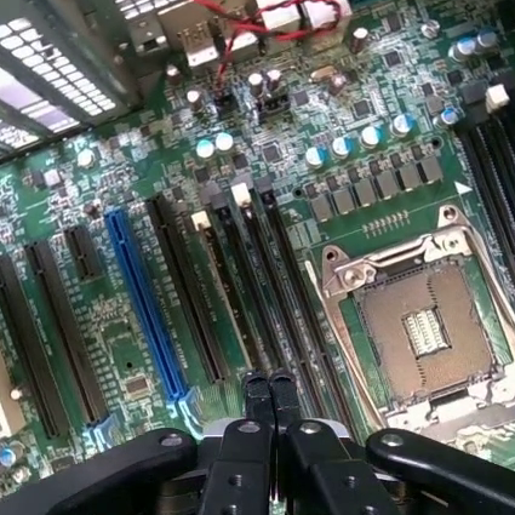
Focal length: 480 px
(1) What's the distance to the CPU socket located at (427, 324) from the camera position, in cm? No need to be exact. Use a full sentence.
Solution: The CPU socket located at (427, 324) appears at a camera distance of 22 cm.
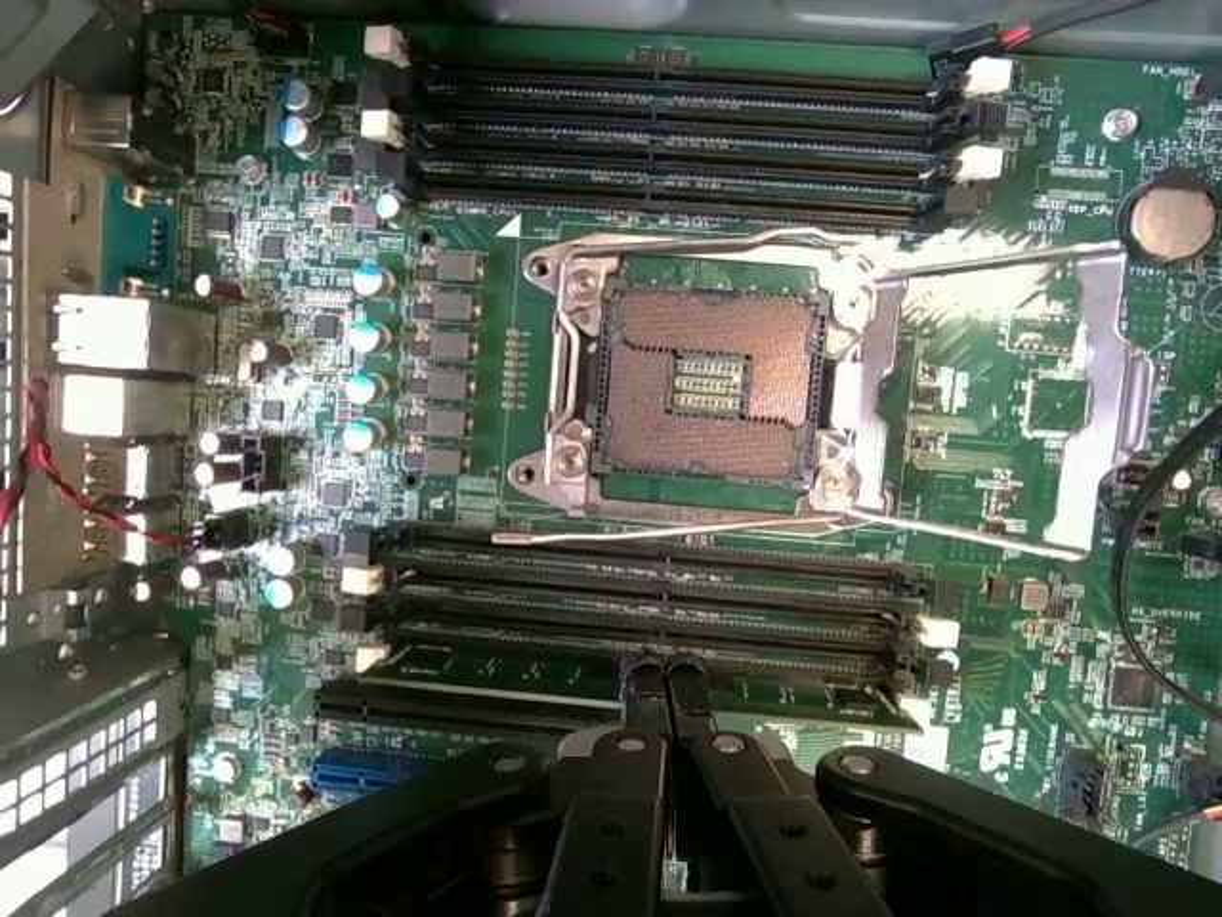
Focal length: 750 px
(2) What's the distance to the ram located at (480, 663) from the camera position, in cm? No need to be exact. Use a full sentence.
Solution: The ram located at (480, 663) appears at a camera distance of 19 cm.
